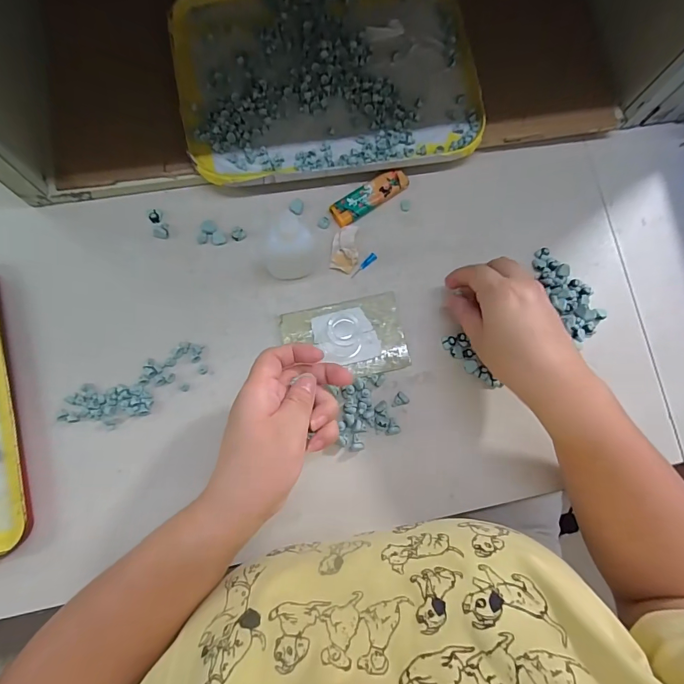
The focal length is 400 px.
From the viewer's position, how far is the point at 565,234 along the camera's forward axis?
39.2 cm

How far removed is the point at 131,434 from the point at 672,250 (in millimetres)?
536

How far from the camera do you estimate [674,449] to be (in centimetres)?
35.6

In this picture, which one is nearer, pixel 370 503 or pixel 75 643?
pixel 75 643

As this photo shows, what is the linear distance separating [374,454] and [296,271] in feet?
0.584

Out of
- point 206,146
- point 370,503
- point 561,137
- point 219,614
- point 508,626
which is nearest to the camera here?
point 508,626

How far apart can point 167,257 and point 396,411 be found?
244 millimetres

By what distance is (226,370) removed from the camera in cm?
34.6

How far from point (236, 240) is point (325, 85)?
168 millimetres

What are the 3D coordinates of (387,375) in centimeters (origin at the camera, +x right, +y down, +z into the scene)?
(4.0, 3.1, 35.0)

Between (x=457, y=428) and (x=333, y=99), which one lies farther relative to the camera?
(x=333, y=99)

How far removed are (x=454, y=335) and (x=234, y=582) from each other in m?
0.260

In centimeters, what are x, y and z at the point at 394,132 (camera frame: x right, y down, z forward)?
(4.9, -19.2, 38.0)

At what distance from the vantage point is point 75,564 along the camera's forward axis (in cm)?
30.2

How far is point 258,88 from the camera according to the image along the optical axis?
1.239ft

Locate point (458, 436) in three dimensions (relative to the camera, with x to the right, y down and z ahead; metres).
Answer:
(0.103, 0.085, 0.344)

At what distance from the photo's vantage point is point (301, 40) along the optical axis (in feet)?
1.302

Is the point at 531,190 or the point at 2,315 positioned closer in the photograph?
the point at 2,315

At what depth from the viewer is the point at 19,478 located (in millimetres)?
303

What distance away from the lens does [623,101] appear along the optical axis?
411mm

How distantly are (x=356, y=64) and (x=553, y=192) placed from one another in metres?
0.224

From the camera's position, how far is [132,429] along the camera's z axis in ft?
1.076

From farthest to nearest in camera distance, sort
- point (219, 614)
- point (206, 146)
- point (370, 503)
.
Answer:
point (206, 146)
point (370, 503)
point (219, 614)
